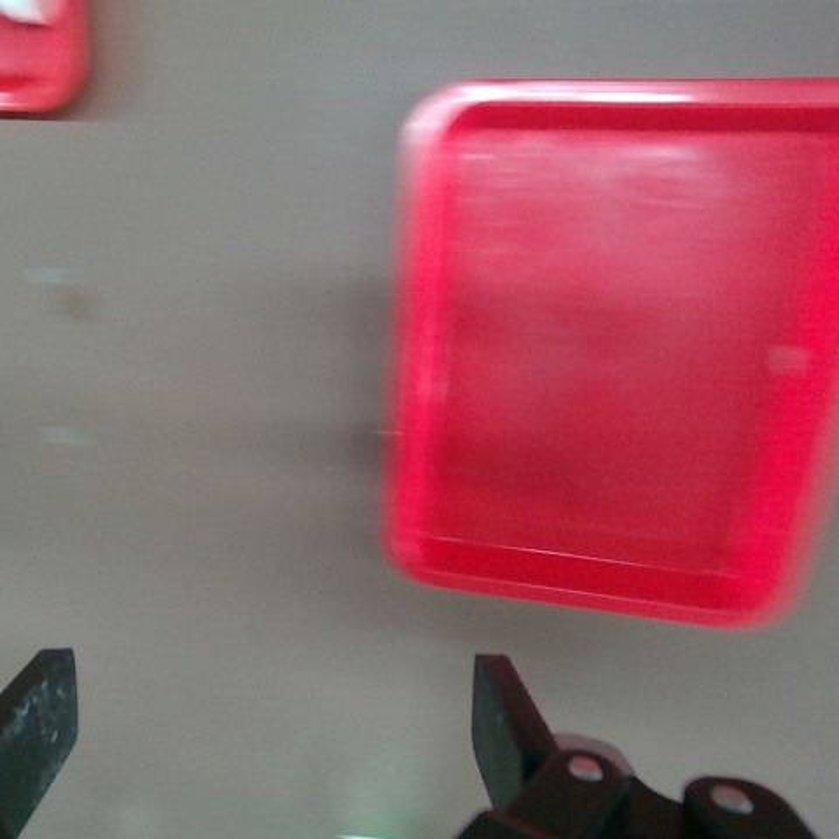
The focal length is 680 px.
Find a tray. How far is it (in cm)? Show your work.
Position in the image: (638, 284)
Edge pixels: (621, 610), (646, 82)
Size in the image = sqrt((646 - 621)^2 + (610 - 82)^2) = 529 px
True size: about 33.3 cm
Distance = focal length * true size / size in the image = 680 * 33.3 / 529 = 42.8 cm
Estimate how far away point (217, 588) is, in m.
0.575
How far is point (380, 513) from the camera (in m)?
0.517
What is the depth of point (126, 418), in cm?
54.2
